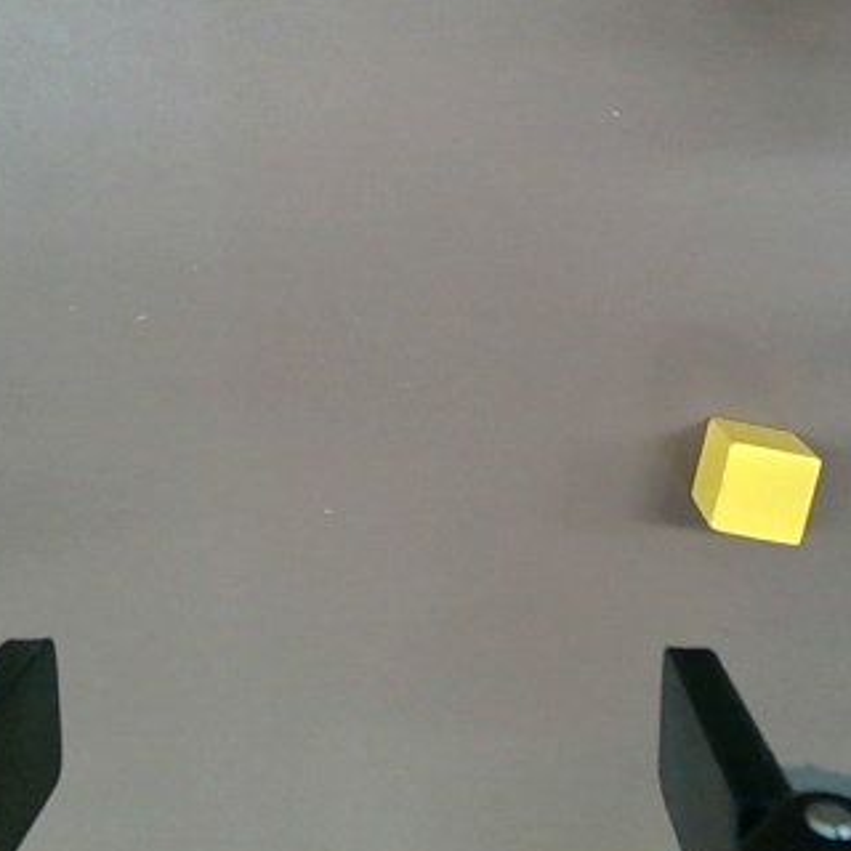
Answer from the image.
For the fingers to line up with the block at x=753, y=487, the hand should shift 0.178 m right.
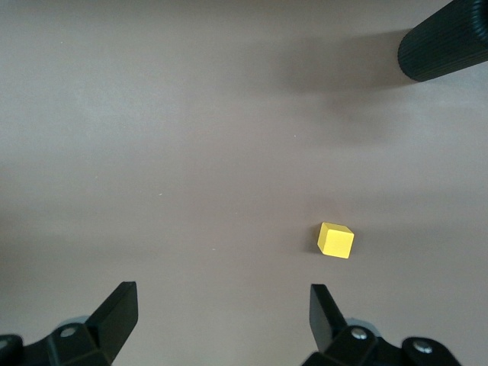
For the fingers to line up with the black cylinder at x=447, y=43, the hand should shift 0.288 m right.
